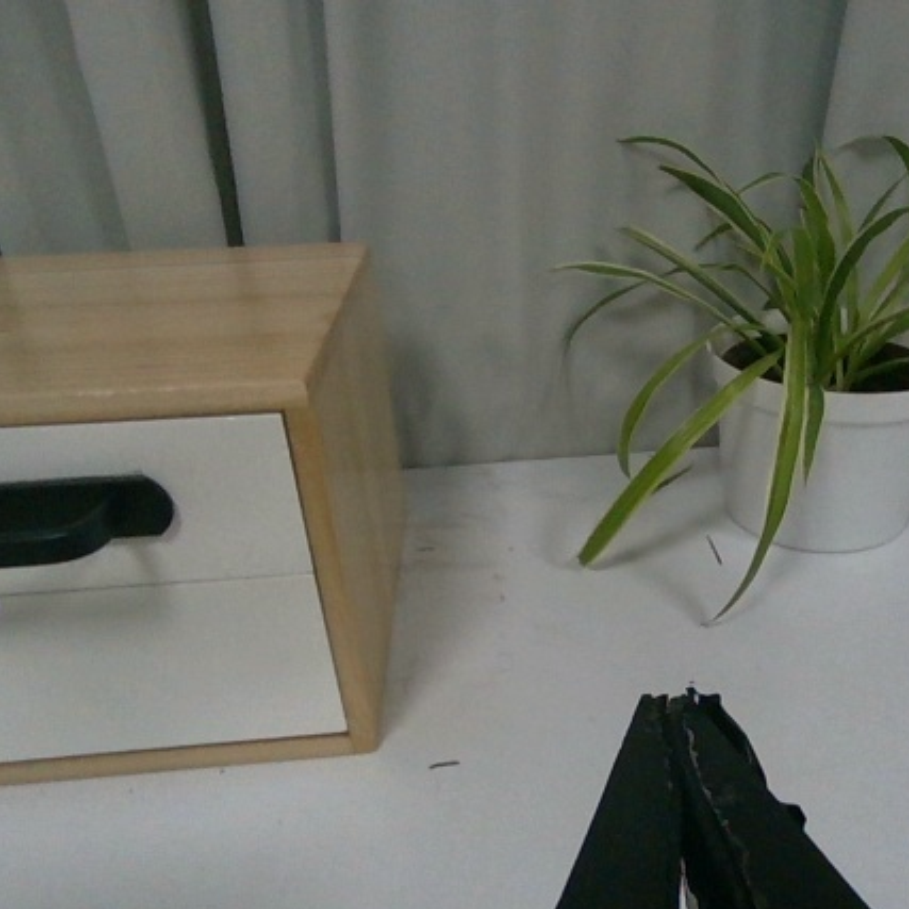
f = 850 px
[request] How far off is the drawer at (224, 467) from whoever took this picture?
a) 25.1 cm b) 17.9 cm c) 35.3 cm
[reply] c)
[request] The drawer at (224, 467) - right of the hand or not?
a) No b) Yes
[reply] a)
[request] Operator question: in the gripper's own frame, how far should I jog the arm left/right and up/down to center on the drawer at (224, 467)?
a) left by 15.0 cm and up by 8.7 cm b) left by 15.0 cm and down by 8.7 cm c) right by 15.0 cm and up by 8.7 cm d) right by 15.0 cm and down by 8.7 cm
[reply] b)
